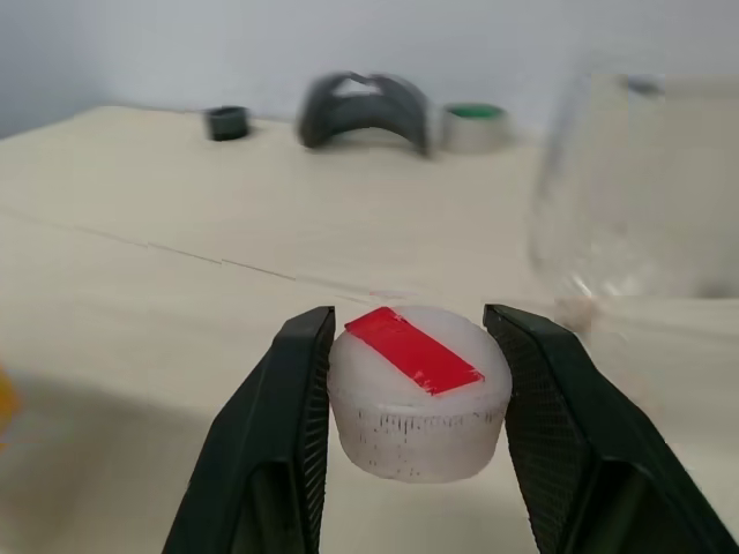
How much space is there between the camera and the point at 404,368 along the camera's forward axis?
0.077m

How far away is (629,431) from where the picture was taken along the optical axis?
6.1 centimetres

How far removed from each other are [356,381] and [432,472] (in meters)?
0.020

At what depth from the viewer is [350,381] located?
0.257 feet

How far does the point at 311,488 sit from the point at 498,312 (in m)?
0.053

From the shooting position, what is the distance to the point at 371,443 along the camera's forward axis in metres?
0.077

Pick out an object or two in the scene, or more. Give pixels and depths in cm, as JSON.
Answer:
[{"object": "cap", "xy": [417, 390], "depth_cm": 7.4}]

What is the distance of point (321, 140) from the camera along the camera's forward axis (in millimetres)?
590

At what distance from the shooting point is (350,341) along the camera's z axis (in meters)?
0.086

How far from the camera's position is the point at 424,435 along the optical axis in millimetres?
73

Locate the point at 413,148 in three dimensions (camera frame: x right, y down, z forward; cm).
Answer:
(6.4, -16.4, 57.9)

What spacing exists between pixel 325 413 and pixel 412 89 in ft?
1.953

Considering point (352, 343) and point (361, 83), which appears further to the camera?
point (361, 83)

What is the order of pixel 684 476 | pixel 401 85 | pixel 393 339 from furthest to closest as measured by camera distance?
pixel 401 85, pixel 393 339, pixel 684 476

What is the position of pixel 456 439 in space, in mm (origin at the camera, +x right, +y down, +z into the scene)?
(15, 27, 74)

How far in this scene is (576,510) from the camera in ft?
0.201

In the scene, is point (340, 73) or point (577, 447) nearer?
point (577, 447)

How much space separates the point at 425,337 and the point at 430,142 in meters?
0.530
